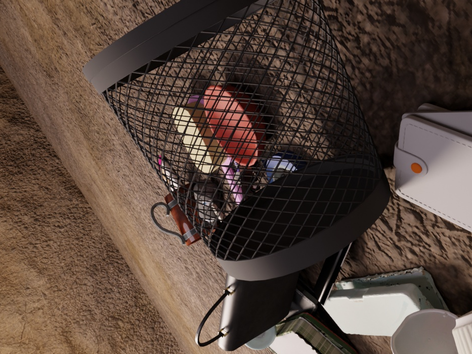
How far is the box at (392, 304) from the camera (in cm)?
57.9
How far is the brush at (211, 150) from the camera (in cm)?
77.6
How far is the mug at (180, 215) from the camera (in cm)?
97.5
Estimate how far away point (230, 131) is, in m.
0.63
